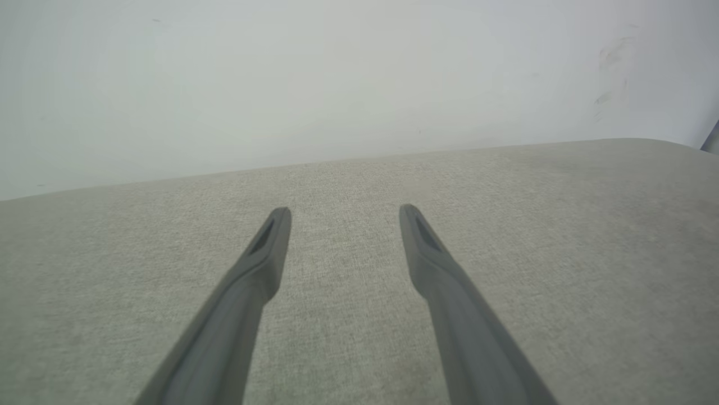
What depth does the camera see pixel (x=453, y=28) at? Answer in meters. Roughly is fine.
About 0.46 meters.
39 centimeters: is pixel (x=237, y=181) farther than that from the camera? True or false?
false
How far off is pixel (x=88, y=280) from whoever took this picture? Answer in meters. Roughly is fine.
Approximately 0.17 meters.
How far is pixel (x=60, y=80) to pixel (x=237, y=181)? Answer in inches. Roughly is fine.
14 inches
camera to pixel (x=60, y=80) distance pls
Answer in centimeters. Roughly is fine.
Its depth is about 37 centimeters.
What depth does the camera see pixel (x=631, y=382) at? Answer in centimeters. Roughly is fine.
Looks like 12 centimeters.
